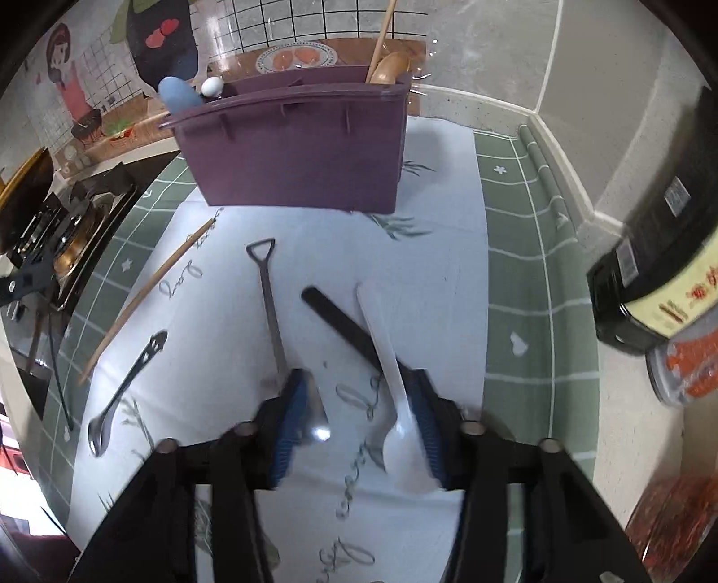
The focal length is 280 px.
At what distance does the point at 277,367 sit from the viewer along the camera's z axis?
0.522 ft

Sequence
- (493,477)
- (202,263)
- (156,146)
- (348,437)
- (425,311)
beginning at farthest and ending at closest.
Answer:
(156,146) > (202,263) > (425,311) > (348,437) > (493,477)

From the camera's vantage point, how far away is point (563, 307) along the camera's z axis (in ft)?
0.484

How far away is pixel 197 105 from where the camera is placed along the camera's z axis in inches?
5.57

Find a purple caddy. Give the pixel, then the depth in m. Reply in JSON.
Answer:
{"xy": [301, 153], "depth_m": 0.171}

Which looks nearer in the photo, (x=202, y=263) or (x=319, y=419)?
(x=319, y=419)

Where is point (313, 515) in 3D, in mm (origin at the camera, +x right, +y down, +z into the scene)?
(-24, 115, 117)

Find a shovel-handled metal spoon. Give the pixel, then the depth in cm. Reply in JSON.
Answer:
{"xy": [274, 310], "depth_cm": 17.8}

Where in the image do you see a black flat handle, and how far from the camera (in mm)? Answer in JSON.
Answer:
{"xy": [337, 321], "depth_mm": 171}

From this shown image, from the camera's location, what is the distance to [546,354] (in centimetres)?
14.7

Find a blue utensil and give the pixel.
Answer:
(177,97)

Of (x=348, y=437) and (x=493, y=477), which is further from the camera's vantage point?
(x=348, y=437)

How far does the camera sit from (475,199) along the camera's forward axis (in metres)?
0.218

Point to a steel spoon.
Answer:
(98, 434)

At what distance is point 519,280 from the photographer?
0.581 ft

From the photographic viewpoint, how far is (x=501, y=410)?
13.9 cm

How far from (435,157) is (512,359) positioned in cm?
21.2

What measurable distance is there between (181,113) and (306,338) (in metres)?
0.193

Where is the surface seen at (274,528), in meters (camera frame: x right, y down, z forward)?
(-0.047, 0.126, 0.112)

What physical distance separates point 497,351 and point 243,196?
0.770 ft

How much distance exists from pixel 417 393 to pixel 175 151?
0.460m

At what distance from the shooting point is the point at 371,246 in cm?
19.7

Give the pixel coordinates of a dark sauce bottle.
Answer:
(651, 287)
